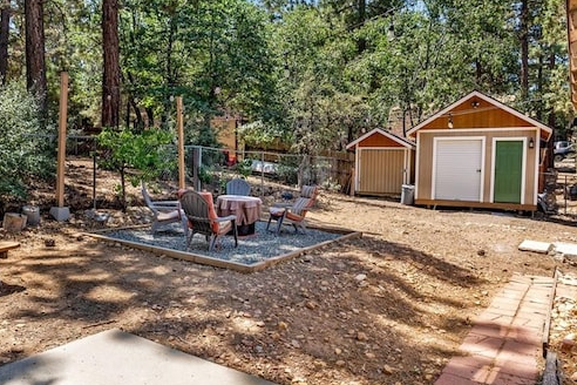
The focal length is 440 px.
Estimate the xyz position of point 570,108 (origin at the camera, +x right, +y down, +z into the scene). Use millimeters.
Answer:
(10199, -3052, 16307)

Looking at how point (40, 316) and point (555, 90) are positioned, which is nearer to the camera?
point (40, 316)

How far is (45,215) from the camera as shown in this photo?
7.32 meters

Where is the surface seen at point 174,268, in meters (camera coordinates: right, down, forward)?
(-1.38, 0.91, 5.21)

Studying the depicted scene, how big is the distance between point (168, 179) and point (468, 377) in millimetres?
9217

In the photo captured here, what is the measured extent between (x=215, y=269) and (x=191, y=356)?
2.21 meters

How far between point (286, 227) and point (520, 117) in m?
8.71

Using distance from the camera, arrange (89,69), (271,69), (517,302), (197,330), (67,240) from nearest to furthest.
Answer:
(197,330), (517,302), (67,240), (271,69), (89,69)

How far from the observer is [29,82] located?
9890 millimetres

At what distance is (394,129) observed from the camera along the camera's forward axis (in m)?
25.7

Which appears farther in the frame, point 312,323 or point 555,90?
point 555,90

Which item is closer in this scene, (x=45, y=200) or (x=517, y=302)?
(x=517, y=302)

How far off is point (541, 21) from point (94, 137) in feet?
63.7

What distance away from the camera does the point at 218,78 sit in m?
14.5

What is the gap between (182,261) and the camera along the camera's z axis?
5.55 meters

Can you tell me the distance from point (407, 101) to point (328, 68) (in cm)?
497

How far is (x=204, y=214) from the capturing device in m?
5.90

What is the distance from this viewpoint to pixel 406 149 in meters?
16.2

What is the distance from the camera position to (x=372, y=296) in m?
4.99

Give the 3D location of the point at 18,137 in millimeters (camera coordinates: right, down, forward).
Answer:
(-4277, -862, 6646)

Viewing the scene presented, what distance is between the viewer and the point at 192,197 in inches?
231

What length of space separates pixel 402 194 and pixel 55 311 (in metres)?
13.1

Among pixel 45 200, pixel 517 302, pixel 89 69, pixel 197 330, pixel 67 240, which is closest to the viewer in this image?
pixel 197 330
